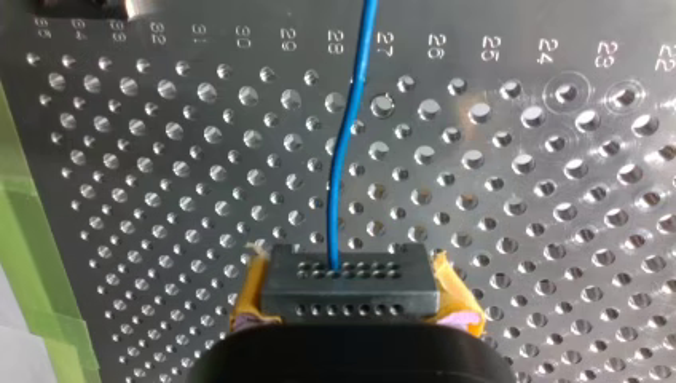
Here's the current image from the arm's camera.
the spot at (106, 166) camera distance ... 25.3 cm
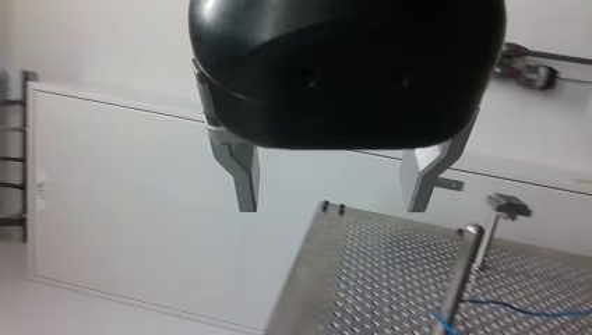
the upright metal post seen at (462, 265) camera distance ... 28.1 cm
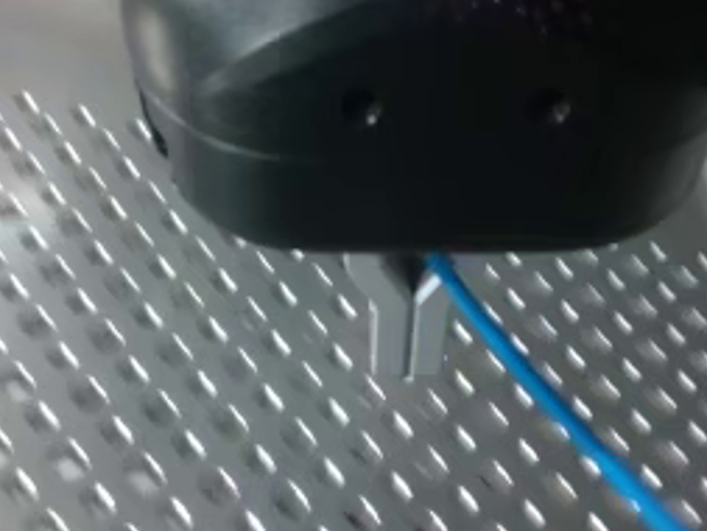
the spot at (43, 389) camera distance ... 23.7 cm
